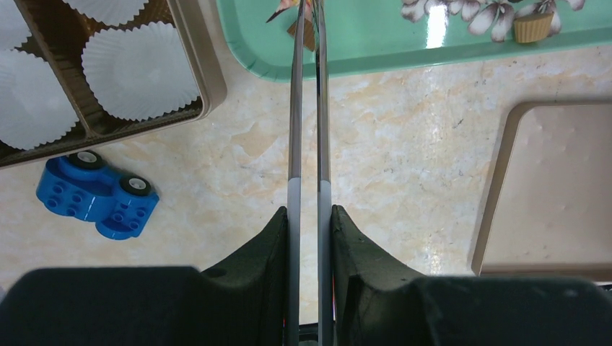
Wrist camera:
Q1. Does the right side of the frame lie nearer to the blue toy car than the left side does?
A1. no

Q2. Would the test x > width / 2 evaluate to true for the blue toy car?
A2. no

